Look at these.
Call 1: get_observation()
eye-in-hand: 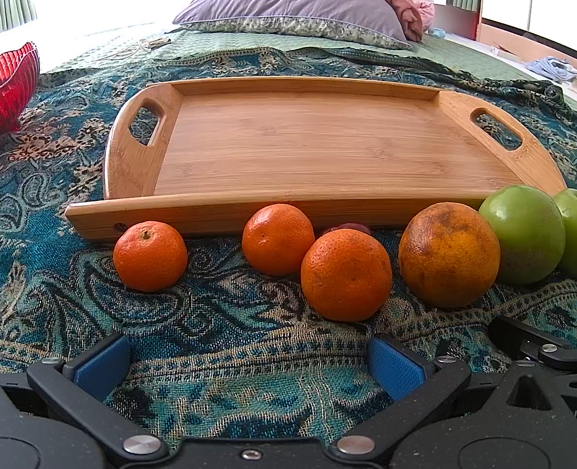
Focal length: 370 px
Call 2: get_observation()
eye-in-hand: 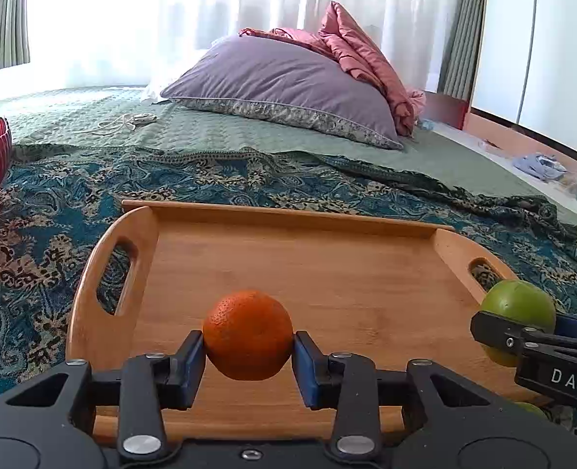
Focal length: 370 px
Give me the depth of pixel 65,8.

Around 117.6 cm.

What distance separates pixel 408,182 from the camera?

Around 57.9 cm.

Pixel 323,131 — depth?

Around 93.5 cm.

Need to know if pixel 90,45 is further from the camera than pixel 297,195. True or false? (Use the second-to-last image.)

True.

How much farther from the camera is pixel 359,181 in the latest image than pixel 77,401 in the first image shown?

51.9 cm.

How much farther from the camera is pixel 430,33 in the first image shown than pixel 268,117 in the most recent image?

29.6 cm.

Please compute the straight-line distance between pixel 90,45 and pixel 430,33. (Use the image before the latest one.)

Around 127.3 cm.

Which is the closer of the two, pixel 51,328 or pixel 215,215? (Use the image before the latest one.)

Pixel 51,328.

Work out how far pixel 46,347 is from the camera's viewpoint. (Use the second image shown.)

Around 18.7 cm.

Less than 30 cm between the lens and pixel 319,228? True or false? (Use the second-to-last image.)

True.

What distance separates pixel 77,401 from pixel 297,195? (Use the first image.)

Around 14.6 cm.

